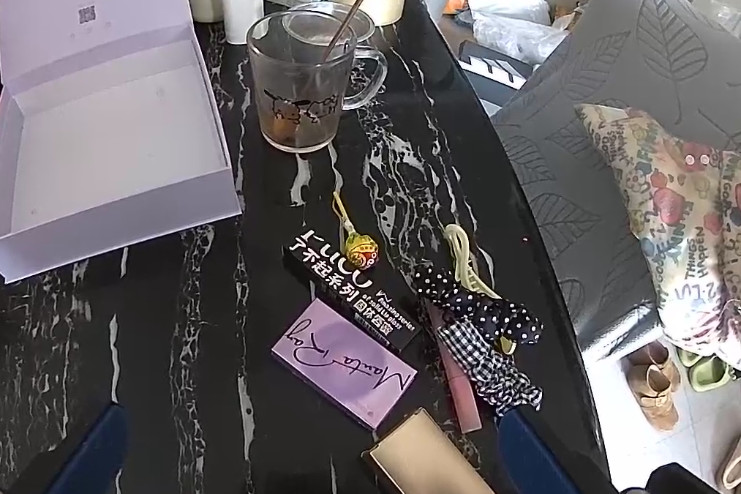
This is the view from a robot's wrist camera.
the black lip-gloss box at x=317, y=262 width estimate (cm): 3.4
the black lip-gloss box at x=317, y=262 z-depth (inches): 13.0
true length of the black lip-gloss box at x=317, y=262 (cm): 11.3
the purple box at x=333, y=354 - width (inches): 2.0
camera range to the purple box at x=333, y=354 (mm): 302
